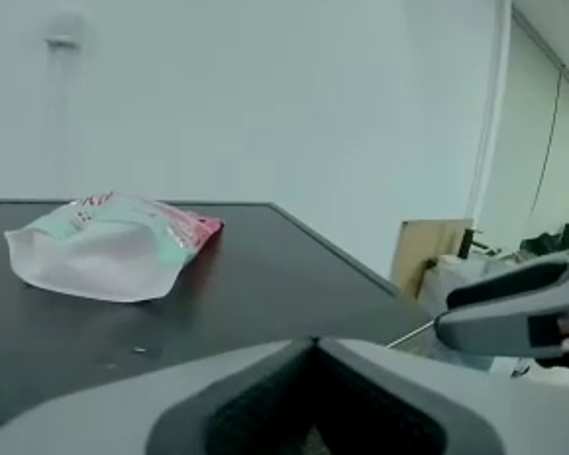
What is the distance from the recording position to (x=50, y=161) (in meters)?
0.694

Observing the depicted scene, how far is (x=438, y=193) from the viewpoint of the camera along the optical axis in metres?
1.383

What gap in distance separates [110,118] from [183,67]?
0.825ft

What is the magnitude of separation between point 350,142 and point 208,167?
0.532m

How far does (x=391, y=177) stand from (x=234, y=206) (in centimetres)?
81.3

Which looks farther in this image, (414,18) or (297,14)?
(414,18)

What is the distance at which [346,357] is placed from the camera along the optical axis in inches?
3.65

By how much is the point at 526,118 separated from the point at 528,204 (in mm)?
841

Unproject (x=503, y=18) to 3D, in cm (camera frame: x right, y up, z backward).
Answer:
(129.3, 121.9, -121.0)

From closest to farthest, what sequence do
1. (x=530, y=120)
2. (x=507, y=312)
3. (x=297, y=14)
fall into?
(x=507, y=312)
(x=297, y=14)
(x=530, y=120)

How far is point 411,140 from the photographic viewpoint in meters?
1.188

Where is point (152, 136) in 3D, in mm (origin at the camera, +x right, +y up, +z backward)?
(-385, 256, -787)

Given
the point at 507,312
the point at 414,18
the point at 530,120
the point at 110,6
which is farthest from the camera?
the point at 530,120

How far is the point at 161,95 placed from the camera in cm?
75.9

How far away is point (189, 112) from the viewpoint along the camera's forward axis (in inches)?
31.72

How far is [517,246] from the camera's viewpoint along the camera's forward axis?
2311mm

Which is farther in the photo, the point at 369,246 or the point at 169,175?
the point at 369,246

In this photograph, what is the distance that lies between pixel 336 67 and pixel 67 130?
0.880 m

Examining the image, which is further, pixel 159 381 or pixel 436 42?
pixel 436 42

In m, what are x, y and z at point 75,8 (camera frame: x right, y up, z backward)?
(-0.584, 0.574, -0.583)

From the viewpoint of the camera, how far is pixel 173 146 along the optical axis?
820mm

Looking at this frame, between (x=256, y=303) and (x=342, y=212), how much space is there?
892 mm

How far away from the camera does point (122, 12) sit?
63.7 centimetres
